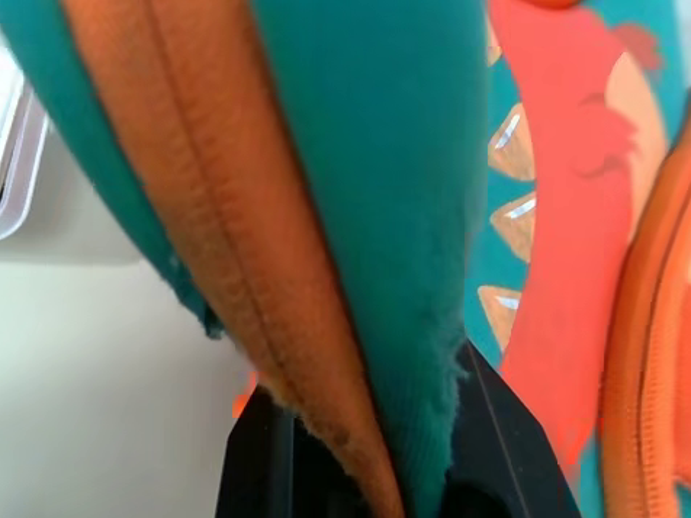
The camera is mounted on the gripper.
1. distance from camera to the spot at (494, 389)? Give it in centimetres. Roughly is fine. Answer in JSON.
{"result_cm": 7}
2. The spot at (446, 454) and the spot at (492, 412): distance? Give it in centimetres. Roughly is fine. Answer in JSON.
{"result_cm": 1}
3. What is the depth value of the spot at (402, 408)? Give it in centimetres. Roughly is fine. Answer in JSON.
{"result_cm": 6}
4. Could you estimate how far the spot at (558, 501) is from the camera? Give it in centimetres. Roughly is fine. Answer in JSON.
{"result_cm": 6}
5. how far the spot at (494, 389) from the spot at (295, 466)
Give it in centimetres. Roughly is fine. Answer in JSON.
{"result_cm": 3}
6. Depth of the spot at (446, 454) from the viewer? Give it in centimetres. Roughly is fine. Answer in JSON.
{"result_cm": 6}
